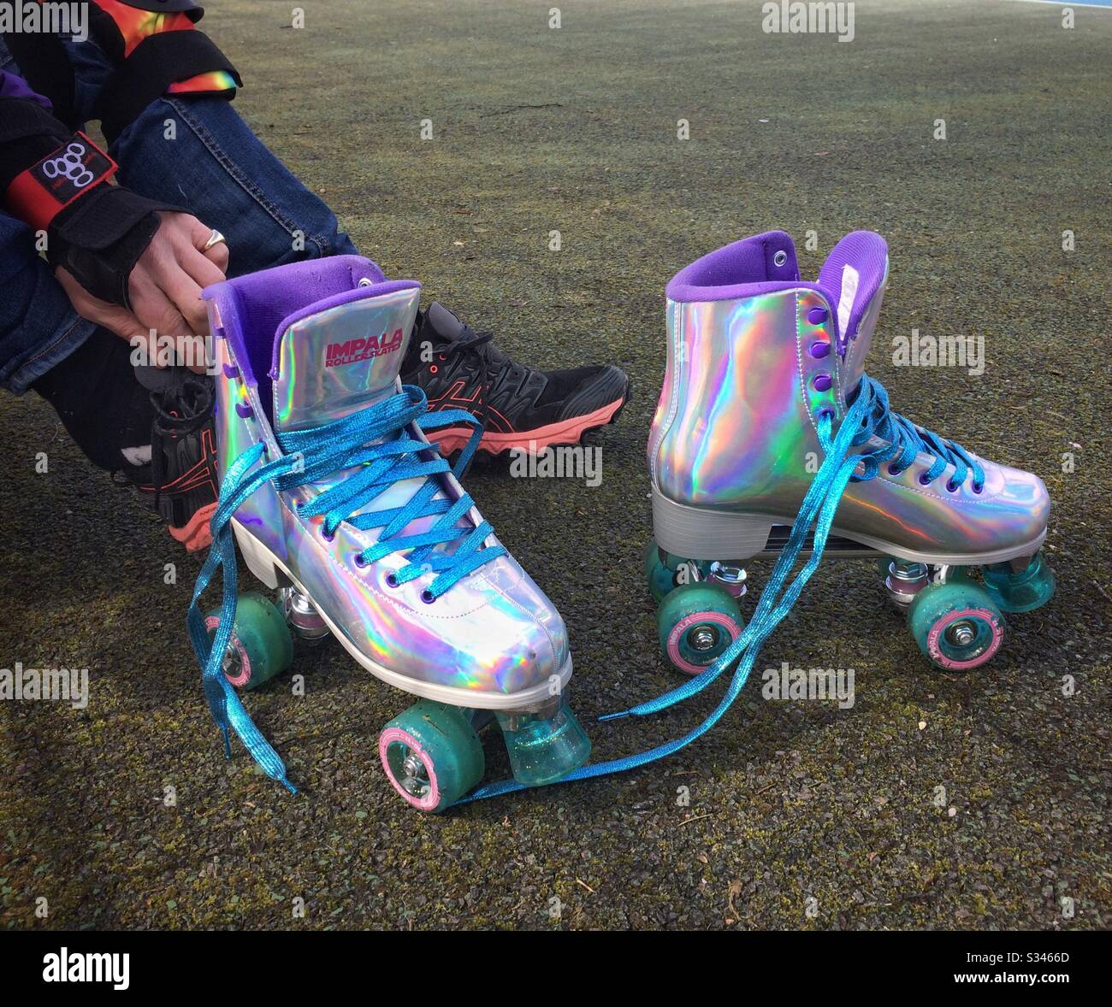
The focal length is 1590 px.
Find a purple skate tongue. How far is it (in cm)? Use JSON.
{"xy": [855, 297], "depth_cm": 99.3}
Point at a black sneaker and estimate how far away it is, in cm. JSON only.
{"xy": [506, 388], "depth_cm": 126.4}
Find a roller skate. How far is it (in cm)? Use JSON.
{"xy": [367, 536], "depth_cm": 96.4}
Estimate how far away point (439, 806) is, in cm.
90.0
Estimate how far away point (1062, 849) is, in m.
0.876
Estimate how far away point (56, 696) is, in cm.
100.7
